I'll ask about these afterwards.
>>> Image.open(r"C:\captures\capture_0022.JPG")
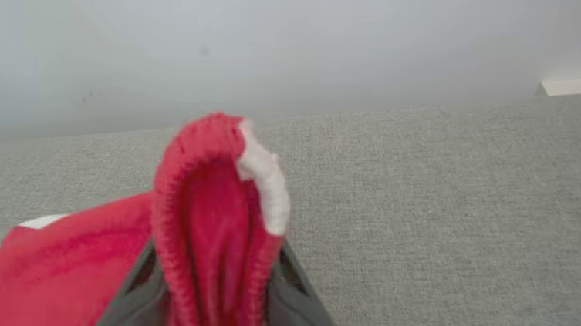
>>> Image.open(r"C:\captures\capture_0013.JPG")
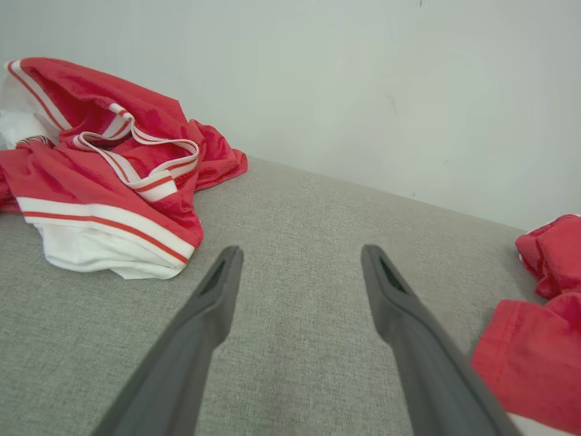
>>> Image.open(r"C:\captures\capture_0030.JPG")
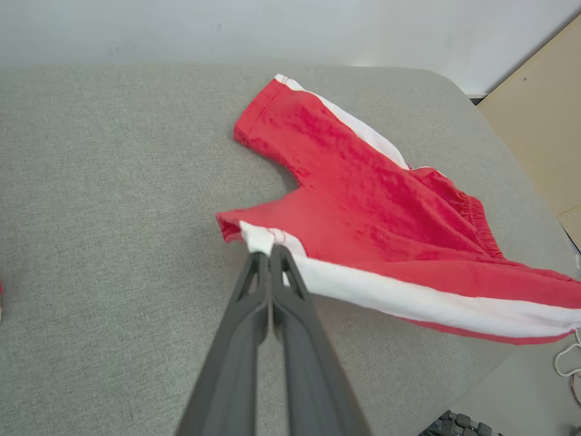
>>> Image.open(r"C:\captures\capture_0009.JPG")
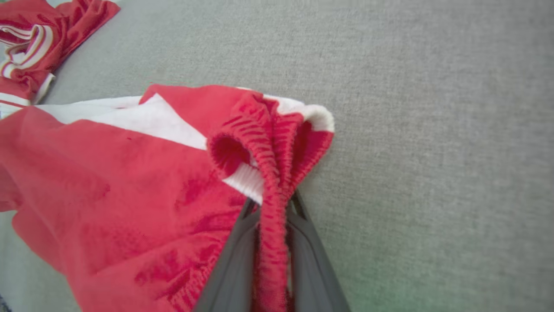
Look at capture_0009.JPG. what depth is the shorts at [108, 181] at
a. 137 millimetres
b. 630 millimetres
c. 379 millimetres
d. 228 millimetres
a. 137 millimetres
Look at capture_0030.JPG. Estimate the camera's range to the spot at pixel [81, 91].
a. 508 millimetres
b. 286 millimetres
b. 286 millimetres
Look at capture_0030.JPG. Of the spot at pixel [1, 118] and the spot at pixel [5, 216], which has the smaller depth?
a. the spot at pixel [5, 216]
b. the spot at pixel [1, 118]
a. the spot at pixel [5, 216]
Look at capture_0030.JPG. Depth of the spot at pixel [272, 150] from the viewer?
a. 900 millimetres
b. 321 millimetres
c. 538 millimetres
b. 321 millimetres
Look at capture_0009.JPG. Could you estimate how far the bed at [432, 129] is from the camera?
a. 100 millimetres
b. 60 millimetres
a. 100 millimetres
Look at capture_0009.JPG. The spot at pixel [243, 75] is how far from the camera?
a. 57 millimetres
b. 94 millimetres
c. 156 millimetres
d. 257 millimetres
c. 156 millimetres
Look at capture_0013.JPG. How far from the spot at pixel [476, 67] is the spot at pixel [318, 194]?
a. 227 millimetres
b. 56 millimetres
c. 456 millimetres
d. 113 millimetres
c. 456 millimetres
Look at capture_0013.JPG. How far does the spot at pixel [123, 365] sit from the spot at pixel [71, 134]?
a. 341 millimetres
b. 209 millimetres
b. 209 millimetres
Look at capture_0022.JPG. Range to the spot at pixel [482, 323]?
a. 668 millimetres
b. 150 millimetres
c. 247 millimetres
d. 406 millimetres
b. 150 millimetres
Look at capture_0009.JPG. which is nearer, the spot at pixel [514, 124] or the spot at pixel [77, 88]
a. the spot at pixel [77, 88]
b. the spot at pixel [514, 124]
b. the spot at pixel [514, 124]
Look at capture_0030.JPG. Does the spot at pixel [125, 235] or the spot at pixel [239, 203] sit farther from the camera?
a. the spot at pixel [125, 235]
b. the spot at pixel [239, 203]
b. the spot at pixel [239, 203]
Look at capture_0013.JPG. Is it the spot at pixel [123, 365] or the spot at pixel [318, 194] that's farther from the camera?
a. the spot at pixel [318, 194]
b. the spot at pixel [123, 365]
a. the spot at pixel [318, 194]
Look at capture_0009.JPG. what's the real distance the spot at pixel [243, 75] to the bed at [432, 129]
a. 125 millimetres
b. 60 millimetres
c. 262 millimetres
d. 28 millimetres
a. 125 millimetres
